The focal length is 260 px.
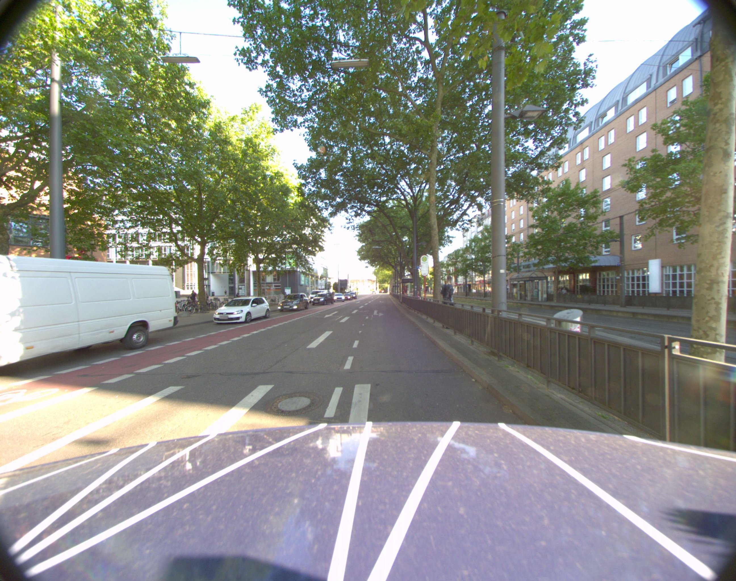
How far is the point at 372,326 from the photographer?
1199 centimetres

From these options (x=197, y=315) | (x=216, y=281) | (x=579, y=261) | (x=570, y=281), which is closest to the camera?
(x=197, y=315)

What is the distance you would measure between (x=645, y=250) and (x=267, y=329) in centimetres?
3926

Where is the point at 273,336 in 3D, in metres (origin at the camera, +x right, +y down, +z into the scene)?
(-3.75, 1.71, 10.14)

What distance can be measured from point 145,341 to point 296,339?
14.8ft

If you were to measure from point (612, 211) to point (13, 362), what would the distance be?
47793mm

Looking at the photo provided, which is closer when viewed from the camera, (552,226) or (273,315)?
(273,315)

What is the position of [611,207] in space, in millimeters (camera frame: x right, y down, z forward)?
(30365, -10714, 32387)

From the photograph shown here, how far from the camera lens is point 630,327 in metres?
11.2

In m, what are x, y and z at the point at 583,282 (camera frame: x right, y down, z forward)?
(31.04, -1.61, 37.45)

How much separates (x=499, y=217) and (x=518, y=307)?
21.9m

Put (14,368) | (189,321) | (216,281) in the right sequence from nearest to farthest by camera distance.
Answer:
1. (14,368)
2. (189,321)
3. (216,281)

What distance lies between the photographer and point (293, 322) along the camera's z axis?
49.2 ft

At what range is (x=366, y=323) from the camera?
43.8 ft

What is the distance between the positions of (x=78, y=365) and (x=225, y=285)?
72114 mm

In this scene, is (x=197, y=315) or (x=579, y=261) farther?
(x=579, y=261)

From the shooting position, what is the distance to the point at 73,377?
5653mm

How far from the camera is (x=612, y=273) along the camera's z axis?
109ft

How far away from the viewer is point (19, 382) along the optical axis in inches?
213

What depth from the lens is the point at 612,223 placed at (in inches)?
1277

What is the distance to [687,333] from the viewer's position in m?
9.49

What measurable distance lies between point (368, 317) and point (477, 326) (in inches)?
428
